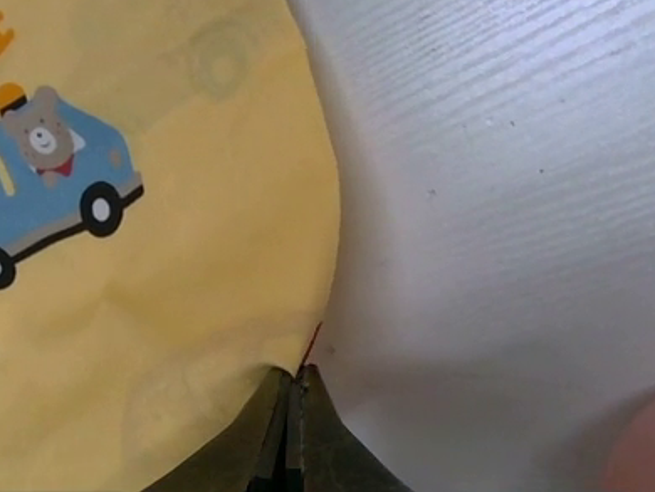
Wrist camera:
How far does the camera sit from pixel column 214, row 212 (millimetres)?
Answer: Depth: 201 mm.
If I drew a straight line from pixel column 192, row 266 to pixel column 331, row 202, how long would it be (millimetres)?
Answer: Best guess: 48 mm.
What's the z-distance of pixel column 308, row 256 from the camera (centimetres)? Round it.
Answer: Estimated at 20 cm.
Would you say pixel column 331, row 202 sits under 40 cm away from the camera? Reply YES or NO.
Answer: YES
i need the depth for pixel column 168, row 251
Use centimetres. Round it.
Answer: Pixel column 168, row 251 sits about 21 cm away.
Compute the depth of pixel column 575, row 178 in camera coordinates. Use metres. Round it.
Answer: It's 0.18 m away.
